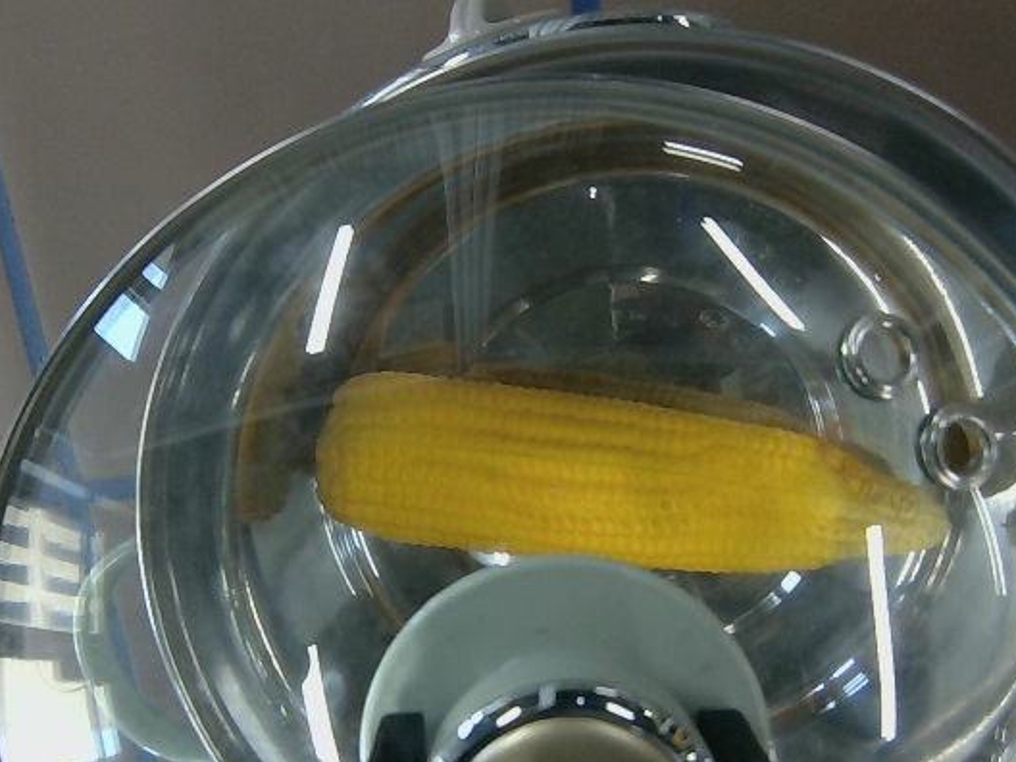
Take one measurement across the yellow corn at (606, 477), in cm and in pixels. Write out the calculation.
Physical size ≈ 17.7 cm
Opposite edges: (316, 448), (946, 513)
Size in pixels = sqrt((946 - 316)^2 + (513 - 448)^2) = 633 px
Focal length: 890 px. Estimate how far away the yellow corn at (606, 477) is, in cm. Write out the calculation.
Distance from the camera = focal length * physical size / size in pixels = 890 * 17.7 / 633 = 24.9 cm
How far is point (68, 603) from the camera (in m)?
0.211
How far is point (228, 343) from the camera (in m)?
0.218
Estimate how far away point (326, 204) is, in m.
0.204
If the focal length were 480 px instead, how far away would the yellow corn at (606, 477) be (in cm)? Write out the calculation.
Distance from the camera = focal length * physical size / size in pixels = 480 * 17.7 / 633 = 13.4 cm
